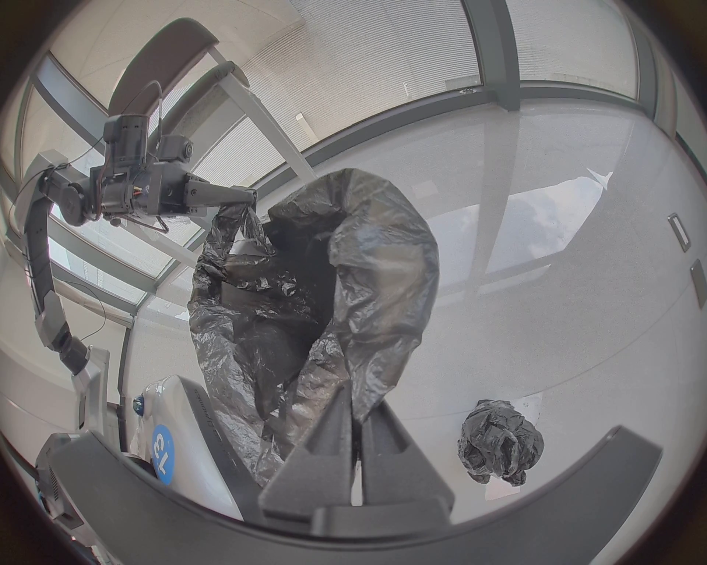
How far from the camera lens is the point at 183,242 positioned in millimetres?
1040

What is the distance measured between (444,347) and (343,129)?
86.4 cm

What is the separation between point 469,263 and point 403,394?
0.872 feet

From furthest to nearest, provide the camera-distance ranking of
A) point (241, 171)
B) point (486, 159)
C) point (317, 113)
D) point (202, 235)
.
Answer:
point (202, 235) > point (241, 171) > point (317, 113) > point (486, 159)

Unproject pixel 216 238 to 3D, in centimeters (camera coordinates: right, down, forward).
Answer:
(-14.2, -4.6, 16.8)

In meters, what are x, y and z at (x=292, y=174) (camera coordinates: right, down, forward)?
(-0.271, -0.480, 0.757)

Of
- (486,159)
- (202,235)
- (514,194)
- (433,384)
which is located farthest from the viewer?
(202,235)

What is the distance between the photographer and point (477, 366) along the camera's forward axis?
0.255 metres

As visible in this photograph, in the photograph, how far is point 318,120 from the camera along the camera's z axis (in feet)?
2.069

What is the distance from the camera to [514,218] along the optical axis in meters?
0.309

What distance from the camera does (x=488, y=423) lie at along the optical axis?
0.410 feet

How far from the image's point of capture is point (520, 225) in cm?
29.8

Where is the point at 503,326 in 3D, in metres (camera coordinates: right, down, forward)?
(0.248, 0.072, 0.258)

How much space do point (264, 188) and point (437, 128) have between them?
0.771m

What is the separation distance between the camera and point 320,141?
69.7 centimetres

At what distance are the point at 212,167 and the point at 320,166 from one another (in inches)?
22.02

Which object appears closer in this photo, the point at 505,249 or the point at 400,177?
the point at 505,249

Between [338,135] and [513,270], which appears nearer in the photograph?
[513,270]

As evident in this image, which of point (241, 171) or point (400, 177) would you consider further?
point (241, 171)

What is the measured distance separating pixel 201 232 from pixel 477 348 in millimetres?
1394

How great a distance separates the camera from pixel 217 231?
0.172 meters

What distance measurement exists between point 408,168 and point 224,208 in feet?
1.674

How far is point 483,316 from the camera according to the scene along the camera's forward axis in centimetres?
28.0
